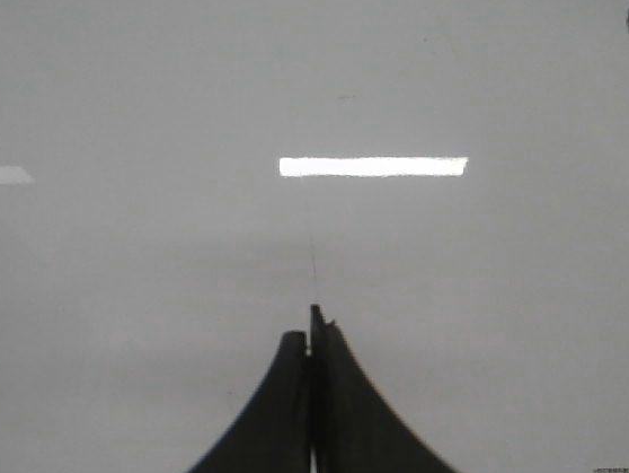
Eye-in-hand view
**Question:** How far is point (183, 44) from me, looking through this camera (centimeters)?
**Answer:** Point (183, 44) sits about 31.2 cm away.

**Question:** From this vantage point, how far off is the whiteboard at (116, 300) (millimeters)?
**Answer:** It's 318 mm away.

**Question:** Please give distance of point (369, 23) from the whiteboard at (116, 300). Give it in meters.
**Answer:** It comes to 0.212 m.

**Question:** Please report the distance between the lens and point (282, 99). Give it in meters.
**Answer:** 0.310 m from the camera.

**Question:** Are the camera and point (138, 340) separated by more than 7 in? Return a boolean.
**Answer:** true

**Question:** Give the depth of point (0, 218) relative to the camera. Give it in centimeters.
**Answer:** Looks like 32.3 cm.

